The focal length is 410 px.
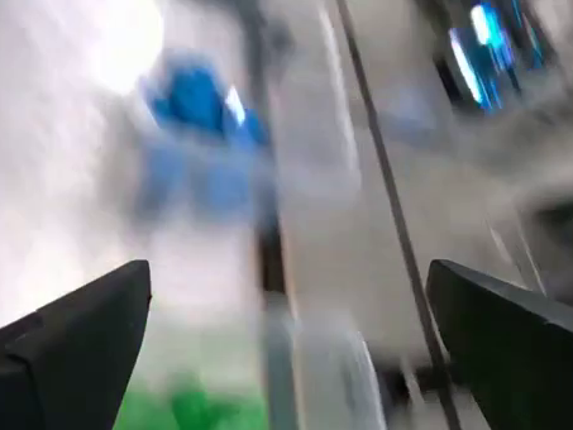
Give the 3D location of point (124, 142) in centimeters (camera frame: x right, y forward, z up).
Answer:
(-16.8, 41.1, 7.5)

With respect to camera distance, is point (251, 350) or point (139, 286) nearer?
point (139, 286)

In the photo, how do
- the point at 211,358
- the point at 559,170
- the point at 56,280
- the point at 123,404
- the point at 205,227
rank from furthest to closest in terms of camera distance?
the point at 559,170 → the point at 205,227 → the point at 211,358 → the point at 56,280 → the point at 123,404

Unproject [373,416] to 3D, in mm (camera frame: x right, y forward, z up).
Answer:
(51, 248, -120)

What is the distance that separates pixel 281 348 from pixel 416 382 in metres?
1.101

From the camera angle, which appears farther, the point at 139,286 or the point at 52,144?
the point at 52,144

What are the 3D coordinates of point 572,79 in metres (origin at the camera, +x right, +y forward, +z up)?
(1.951, 3.033, 0.934)

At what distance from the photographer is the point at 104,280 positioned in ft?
0.289

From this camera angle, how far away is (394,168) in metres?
2.250

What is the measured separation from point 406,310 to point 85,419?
1.849 meters

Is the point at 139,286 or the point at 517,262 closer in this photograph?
the point at 139,286

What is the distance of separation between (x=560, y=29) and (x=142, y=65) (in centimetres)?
310.7

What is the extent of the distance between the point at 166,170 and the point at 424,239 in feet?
6.307

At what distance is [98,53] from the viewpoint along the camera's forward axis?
44.4cm

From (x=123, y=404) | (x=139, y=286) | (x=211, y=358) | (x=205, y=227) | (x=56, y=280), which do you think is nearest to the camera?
(x=139, y=286)

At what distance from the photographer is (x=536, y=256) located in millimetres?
2606

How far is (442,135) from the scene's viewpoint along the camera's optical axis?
2.708 m

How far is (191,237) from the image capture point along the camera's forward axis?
404mm

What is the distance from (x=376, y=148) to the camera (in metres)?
2.254

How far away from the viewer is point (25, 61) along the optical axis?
0.390m

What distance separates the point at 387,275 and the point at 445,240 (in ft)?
1.737

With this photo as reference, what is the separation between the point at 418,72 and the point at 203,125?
2.843m

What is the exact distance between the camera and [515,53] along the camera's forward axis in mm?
2862
